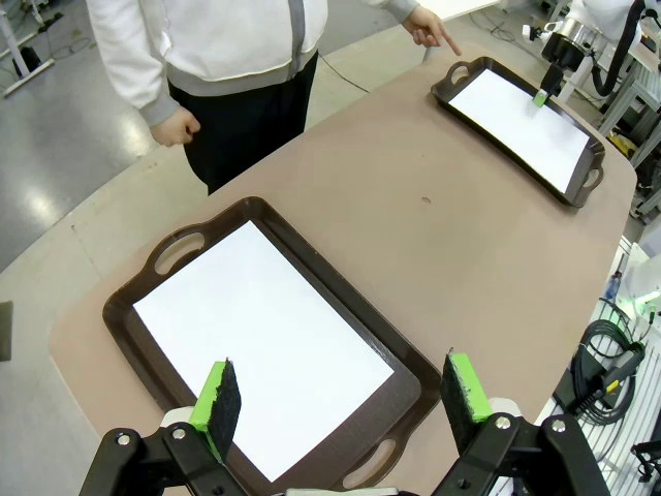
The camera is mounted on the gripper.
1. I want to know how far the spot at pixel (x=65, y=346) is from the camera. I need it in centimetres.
Estimated at 43.8 centimetres.
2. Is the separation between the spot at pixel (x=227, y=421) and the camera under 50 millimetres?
No
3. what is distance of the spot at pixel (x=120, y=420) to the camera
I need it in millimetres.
Estimated at 407 millimetres.
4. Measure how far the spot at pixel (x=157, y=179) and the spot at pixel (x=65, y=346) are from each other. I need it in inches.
Estimated: 52.8 inches.
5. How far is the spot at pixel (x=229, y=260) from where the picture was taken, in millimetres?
512 millimetres.
